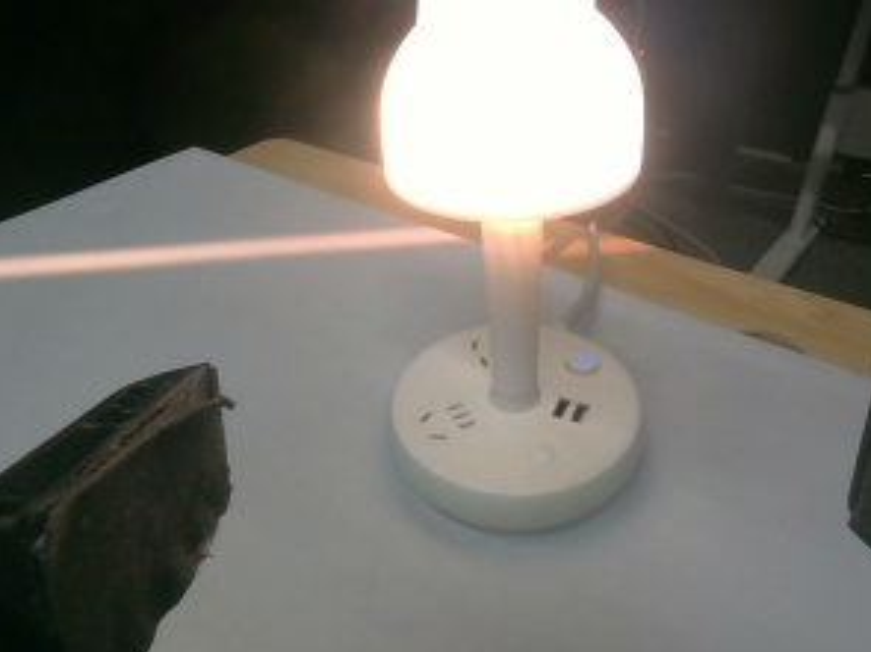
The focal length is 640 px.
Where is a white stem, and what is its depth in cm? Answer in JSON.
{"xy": [509, 237], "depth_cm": 23.2}
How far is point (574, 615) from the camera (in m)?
0.25
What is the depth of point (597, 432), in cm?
27.9
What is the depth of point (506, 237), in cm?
23.2
